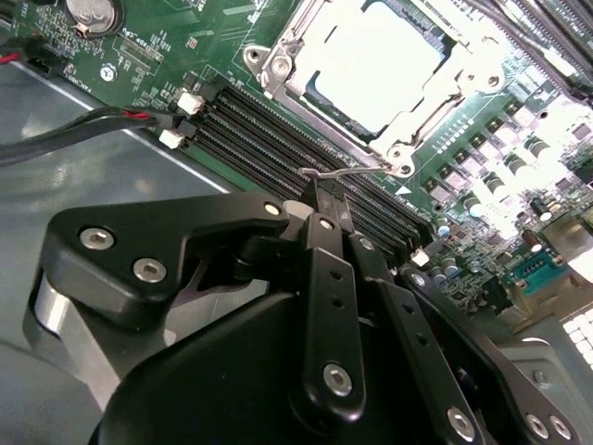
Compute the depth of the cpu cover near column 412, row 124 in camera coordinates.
~17.2 centimetres.

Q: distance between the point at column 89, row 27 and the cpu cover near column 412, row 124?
~15.0 centimetres.

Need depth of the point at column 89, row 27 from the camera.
~15.6 centimetres.

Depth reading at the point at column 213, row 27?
~15.9 centimetres.

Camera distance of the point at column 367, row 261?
~11.8 centimetres.

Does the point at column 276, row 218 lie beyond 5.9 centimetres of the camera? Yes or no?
Yes.

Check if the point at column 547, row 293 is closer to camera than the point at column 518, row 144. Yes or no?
No.

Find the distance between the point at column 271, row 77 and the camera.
~16.5 centimetres.

